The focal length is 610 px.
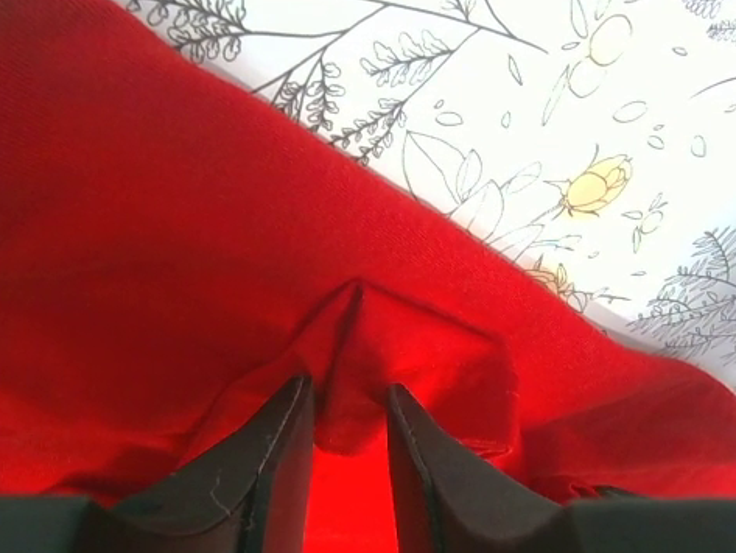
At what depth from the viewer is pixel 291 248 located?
123 mm

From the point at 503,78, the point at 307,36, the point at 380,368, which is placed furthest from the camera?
the point at 380,368

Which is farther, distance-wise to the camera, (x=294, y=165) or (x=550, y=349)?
(x=550, y=349)

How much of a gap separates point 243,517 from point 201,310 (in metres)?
0.07

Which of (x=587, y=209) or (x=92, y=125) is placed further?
(x=587, y=209)

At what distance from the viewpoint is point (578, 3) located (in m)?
0.12

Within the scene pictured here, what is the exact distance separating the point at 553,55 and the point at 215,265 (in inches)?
3.16

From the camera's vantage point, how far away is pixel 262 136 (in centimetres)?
10.7

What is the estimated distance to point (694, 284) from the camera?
0.680 ft

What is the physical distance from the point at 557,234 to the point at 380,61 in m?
0.07

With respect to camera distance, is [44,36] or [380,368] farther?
[380,368]

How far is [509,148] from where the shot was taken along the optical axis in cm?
13.9

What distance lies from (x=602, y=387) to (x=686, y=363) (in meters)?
0.05

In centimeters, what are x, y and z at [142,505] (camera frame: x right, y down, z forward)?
(-2.7, 2.7, 7.0)

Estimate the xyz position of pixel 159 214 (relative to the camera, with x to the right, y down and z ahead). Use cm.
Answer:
(-3.6, -1.1, 10.6)

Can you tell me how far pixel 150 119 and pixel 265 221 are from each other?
2.8 centimetres

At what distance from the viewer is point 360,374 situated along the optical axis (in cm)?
14.7

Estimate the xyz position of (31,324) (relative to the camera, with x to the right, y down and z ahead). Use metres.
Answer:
(-0.063, 0.009, 0.111)

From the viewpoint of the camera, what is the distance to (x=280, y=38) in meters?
0.10

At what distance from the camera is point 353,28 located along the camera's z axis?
4.29 inches

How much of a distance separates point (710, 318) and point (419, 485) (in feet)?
0.62

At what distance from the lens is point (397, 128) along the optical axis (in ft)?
0.41

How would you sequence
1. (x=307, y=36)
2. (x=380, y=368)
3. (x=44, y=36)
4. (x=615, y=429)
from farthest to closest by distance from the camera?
(x=615, y=429) > (x=380, y=368) > (x=307, y=36) > (x=44, y=36)
